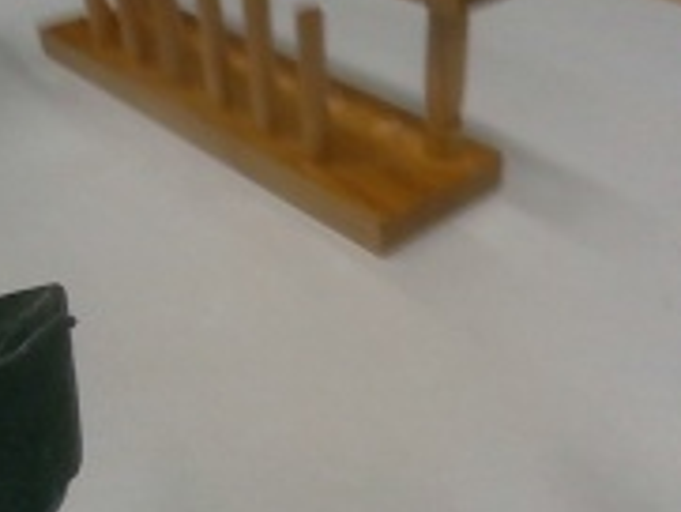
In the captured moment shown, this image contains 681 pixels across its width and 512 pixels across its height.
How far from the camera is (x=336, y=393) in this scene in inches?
9.09

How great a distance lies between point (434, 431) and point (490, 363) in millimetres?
32

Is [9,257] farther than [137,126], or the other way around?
[137,126]

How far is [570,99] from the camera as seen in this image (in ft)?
1.247

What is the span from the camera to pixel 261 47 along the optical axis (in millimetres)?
301

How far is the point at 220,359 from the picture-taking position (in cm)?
24.2

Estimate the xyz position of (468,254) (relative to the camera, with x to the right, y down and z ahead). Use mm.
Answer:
(45, -1, 283)

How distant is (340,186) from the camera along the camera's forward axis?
0.958ft

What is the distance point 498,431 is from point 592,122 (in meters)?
0.193

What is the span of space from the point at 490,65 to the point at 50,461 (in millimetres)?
367

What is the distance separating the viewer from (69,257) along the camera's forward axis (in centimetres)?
28.5

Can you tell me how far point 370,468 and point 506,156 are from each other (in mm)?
172

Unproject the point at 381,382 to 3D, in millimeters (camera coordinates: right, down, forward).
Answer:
(12, 36, 234)

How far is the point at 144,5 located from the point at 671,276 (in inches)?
10.00

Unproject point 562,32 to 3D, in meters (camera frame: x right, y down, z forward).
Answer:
(0.123, -0.123, 0.446)

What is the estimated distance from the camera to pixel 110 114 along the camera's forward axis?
0.371 m

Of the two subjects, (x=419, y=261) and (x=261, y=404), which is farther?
(x=419, y=261)

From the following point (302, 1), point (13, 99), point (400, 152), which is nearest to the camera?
point (400, 152)

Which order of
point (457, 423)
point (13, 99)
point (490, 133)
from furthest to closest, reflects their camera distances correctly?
point (13, 99) > point (490, 133) > point (457, 423)

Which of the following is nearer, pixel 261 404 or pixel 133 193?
pixel 261 404

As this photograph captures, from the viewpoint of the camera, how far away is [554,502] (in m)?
0.198

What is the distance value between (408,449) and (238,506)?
0.046 meters

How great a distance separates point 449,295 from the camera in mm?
265
